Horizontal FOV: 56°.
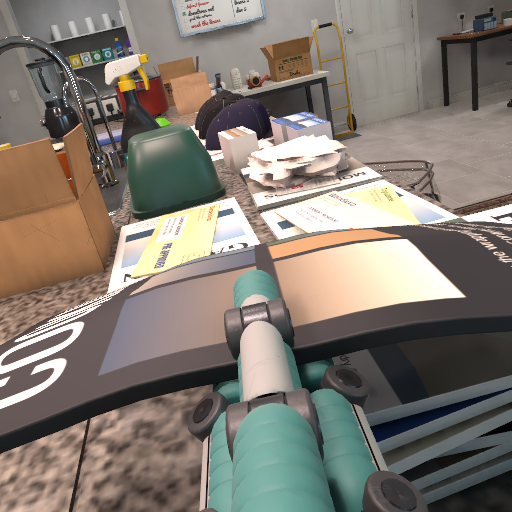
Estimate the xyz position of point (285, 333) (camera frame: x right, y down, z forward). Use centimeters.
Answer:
(0.8, 2.1, 13.2)

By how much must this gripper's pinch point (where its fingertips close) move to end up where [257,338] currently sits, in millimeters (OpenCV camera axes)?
(-3, -8, -49)

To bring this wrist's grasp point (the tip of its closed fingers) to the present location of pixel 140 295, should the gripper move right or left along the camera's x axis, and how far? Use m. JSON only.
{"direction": "left", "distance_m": 0.054}

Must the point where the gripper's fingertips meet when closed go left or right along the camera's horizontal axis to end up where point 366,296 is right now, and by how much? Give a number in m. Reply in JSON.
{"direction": "right", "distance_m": 0.035}

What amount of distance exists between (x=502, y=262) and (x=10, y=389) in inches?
7.62

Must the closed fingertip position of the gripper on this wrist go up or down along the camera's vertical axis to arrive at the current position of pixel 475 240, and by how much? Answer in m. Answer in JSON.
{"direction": "up", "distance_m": 0.036}

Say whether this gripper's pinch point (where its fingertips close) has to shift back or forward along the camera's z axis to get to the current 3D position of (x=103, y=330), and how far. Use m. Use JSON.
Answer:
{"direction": "forward", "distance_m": 0.021}

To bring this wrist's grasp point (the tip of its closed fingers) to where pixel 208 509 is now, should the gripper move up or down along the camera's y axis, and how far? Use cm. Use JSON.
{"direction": "down", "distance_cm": 3.1}

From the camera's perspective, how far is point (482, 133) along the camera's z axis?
4.246 m

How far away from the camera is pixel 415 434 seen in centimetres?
25.0

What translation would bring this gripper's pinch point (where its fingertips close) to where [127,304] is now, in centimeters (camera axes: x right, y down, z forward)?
(-5.9, -0.8, 3.5)

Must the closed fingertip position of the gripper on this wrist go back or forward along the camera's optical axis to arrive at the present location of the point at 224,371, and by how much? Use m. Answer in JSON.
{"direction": "back", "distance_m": 0.021}

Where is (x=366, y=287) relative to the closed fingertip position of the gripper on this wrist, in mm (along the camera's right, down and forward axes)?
(37, -18, 2)

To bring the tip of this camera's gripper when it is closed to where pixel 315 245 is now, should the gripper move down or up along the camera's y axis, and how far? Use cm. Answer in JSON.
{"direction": "up", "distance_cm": 3.4}

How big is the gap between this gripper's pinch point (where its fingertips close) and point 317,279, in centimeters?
3.3

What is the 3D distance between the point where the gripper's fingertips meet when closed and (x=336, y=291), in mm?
31

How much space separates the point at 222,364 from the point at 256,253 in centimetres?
11.1

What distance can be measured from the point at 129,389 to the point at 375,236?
0.131 meters

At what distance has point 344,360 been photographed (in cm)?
29.5

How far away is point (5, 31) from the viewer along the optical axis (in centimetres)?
460.7
